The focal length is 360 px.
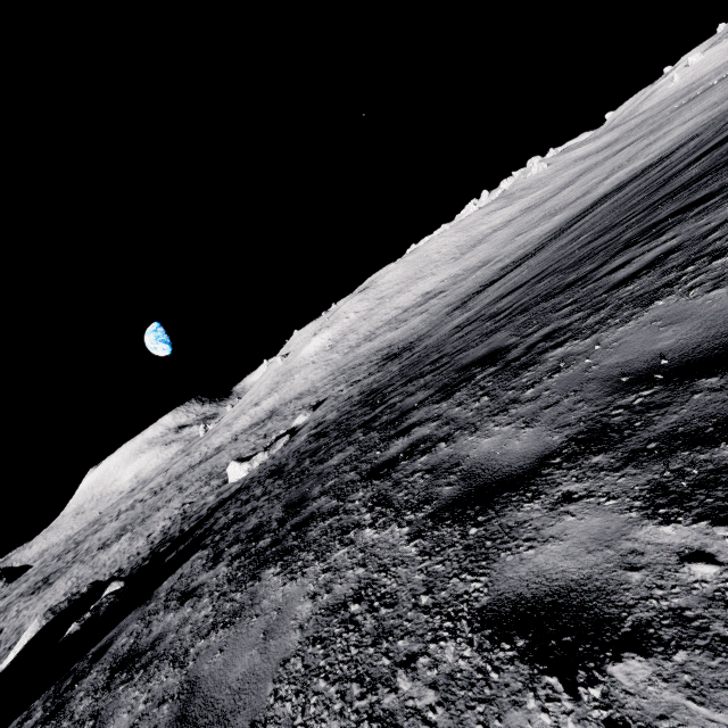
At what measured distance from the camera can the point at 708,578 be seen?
4.13 feet

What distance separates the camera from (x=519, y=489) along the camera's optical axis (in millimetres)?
2393

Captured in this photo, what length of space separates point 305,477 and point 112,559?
32.3 metres

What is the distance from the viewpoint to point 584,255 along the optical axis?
899 centimetres

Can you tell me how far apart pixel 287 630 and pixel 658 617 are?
8.10 ft

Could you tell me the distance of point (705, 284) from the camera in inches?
124

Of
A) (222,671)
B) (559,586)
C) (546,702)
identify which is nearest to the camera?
(546,702)

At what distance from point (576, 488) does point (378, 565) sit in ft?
4.93

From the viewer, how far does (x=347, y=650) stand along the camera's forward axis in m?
2.14

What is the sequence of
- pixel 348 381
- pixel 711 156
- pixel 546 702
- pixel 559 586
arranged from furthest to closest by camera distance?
pixel 348 381, pixel 711 156, pixel 559 586, pixel 546 702

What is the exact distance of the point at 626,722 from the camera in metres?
1.08

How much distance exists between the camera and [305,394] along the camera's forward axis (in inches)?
1783

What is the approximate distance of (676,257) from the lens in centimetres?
427

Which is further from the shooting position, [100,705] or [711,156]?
[711,156]

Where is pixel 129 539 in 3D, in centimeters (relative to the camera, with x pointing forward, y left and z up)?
(3322, 2144, -1604)

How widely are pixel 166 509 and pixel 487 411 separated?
39479 mm

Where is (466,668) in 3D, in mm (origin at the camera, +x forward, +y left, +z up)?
(1556, -440, -1300)

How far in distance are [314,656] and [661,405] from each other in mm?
2629

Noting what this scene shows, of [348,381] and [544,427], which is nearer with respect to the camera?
[544,427]

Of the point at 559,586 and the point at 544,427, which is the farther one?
the point at 544,427

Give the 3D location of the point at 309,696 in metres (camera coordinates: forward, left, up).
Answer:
(2.01, 0.30, -1.84)

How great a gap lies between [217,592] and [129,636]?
2.57 metres

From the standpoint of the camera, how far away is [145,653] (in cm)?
448
